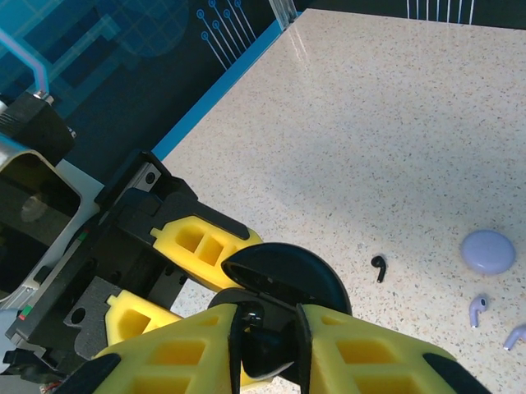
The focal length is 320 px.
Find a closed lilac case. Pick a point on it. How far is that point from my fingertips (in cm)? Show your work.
Where the fingertips would meet: pixel (268, 319), depth ≈ 9.3 cm
Closed lilac case: pixel (488, 250), depth ≈ 34.0 cm
Ahead = object depth − fingertip depth = 34.0 − 9.3 = 24.7 cm
Right of the fingertips ≈ 23.8 cm
Down from the fingertips ≈ 1.9 cm
Straight-line distance = √(ahead² + right² + down²) = √(24.7² + 23.8² + 1.9²) = 34.4 cm
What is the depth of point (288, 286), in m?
0.11
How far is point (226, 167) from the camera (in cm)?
59.9
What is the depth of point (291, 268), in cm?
10.9
